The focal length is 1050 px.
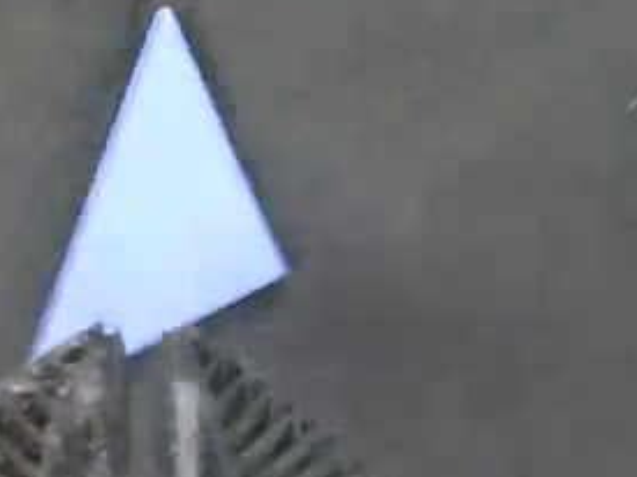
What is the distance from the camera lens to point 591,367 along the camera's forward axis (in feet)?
0.68

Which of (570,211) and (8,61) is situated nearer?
(8,61)

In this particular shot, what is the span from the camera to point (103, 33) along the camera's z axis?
6.72 inches

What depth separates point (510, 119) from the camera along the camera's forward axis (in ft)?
0.65

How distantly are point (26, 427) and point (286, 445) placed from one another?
2.7 centimetres

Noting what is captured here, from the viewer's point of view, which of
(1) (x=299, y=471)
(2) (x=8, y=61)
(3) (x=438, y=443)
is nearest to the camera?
(1) (x=299, y=471)

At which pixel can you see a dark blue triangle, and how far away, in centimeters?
[170,200], 17.4 centimeters

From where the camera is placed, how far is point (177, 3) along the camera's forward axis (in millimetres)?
175

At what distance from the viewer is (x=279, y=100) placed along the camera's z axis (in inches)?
7.15

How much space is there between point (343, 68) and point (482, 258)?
0.143ft

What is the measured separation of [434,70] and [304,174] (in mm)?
31

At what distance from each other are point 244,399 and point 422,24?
9.5cm

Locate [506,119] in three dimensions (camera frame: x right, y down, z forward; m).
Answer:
(0.034, -0.022, 0.197)

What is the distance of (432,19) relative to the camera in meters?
0.19

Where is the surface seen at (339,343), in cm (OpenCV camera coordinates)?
(0.4, 1.9, 18.8)

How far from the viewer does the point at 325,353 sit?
18.7 centimetres

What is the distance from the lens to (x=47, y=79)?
0.17m
